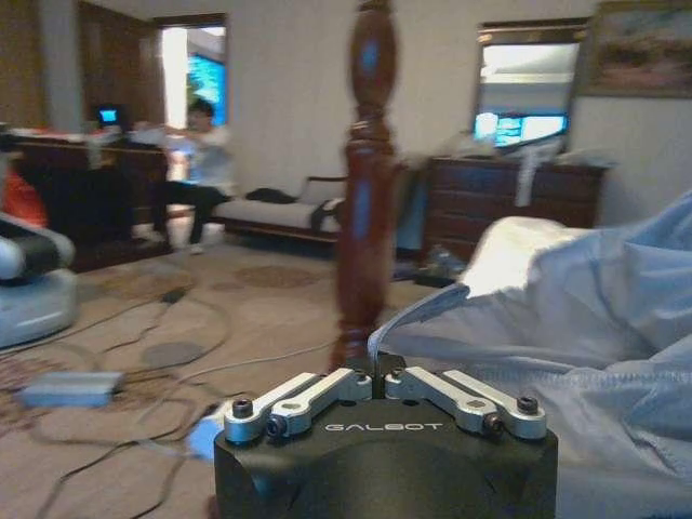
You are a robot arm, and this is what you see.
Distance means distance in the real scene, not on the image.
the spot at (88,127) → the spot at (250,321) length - 10 feet
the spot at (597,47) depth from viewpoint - 10 feet
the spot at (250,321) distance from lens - 7 feet
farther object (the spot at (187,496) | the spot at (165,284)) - the spot at (165,284)
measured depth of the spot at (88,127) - 13 feet
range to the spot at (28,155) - 7 feet
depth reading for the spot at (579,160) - 9 feet
